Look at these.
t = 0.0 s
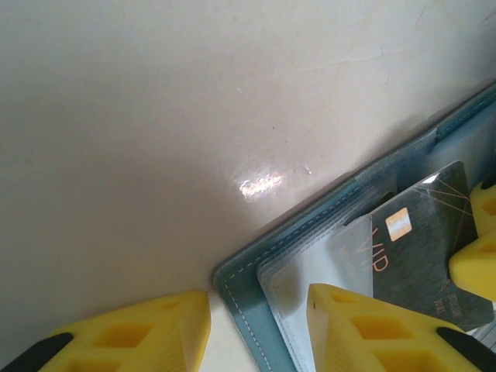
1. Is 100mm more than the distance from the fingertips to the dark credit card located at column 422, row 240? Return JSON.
{"result": true}
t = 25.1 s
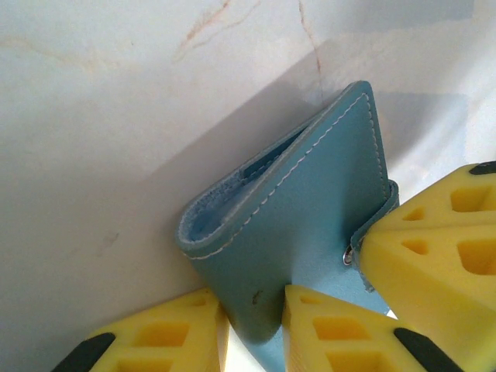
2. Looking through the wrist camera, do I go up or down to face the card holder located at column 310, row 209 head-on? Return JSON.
{"result": "up"}
